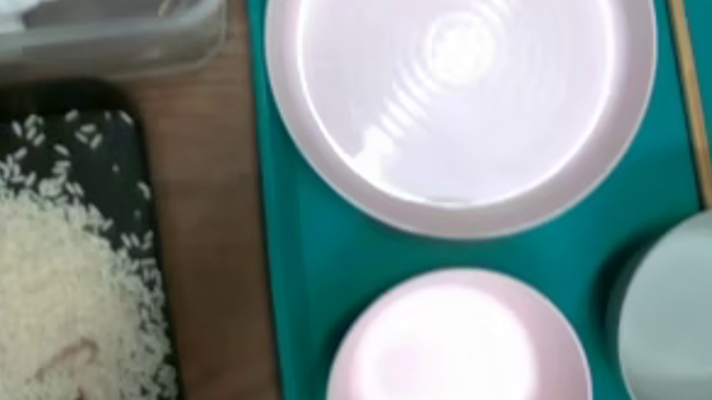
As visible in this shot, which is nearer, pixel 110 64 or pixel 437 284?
pixel 110 64

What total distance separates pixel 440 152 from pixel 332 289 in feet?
0.279

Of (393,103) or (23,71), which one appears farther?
(393,103)

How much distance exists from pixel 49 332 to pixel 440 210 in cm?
19.2

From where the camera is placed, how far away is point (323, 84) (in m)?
0.383

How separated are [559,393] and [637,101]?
0.146 meters

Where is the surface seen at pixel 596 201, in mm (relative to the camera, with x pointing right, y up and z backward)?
(122, -1, -398)

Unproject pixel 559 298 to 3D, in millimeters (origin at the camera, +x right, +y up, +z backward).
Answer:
(104, -50, -398)

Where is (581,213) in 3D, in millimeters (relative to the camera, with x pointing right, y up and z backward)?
(115, -7, -398)

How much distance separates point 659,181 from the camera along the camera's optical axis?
40.0 cm

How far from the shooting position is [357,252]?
1.280ft

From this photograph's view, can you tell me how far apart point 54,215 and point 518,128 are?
0.226 m

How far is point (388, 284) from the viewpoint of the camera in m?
0.390

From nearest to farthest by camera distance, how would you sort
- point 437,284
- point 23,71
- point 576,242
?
point 23,71 → point 437,284 → point 576,242

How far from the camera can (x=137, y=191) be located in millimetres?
383

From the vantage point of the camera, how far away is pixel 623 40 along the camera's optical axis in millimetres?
386

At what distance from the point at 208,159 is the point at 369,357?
124 mm

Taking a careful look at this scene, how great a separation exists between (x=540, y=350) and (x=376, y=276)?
0.285 ft

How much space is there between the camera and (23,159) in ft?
1.241

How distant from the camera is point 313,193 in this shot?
0.389 m

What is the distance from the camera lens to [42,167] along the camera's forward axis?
0.379 metres

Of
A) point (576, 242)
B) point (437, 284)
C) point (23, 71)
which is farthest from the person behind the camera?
point (576, 242)

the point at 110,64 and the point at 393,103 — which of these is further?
the point at 393,103
